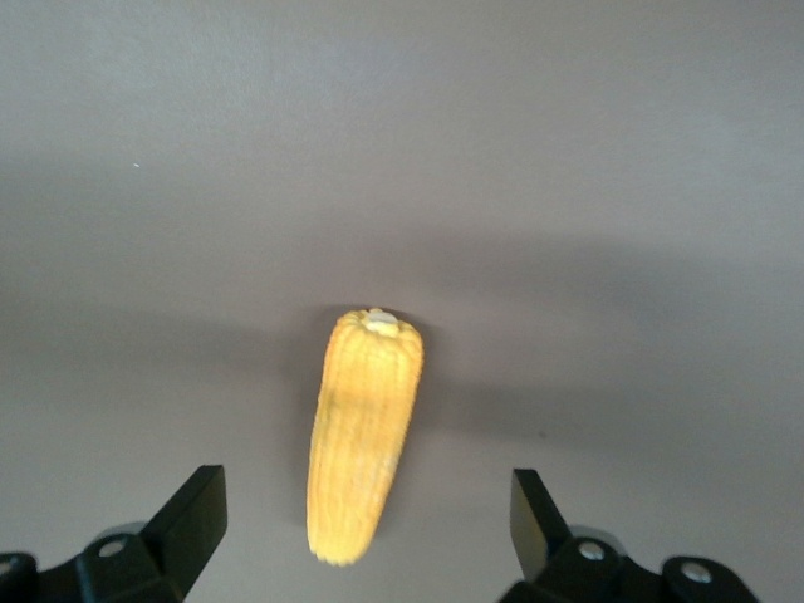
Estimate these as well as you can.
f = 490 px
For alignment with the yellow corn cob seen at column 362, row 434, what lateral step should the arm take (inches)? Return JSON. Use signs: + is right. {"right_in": -0.4}
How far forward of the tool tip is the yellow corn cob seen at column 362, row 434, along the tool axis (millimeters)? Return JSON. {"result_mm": 83}
